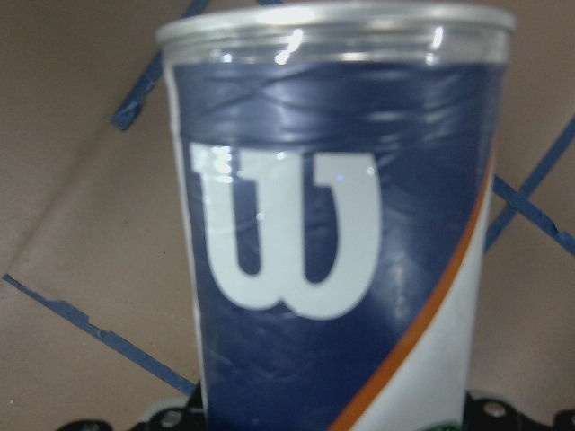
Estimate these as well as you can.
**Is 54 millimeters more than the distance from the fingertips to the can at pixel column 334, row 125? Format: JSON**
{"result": false}

